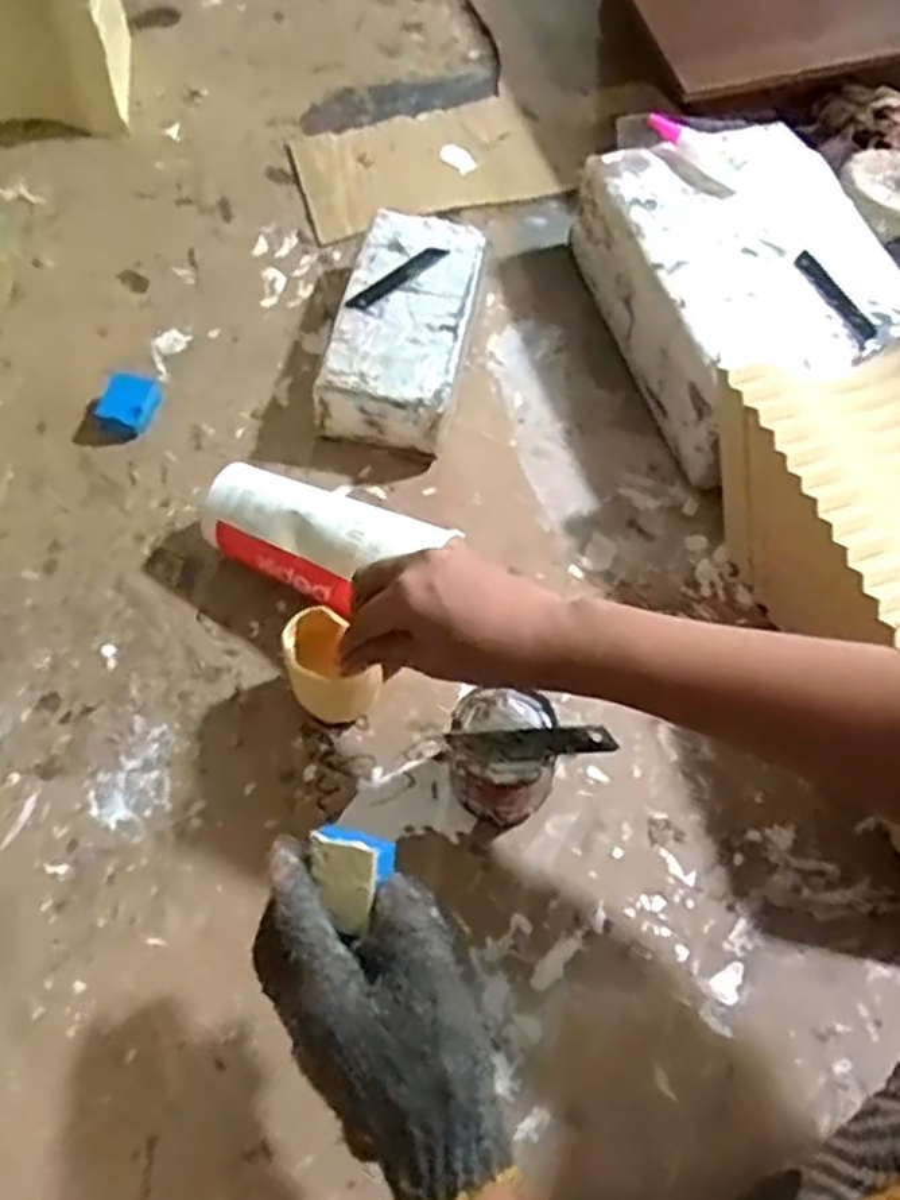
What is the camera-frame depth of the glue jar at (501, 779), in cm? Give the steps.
Opposite edges: (502, 689), (502, 829)
Physical span across the line of sight ≈ 8.5 cm
Span in the image = 829 − 689 = 140 px
Focal length ≈ 930 px
Depth = focal length × physical span ÷ span in the image = 930 × 8.5 ÷ 140 = 56.5 cm
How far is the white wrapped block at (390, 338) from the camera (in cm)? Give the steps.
Opposite edges: (430, 216), (370, 444)
Physical span across the line of sight ≈ 19.1 cm
Span in the image = √((430 − 370)² + (444 − 216)²) = 236 px
Depth = focal length × physical span ÷ span in the image = 930 × 19.1 ÷ 236 = 75.3 cm
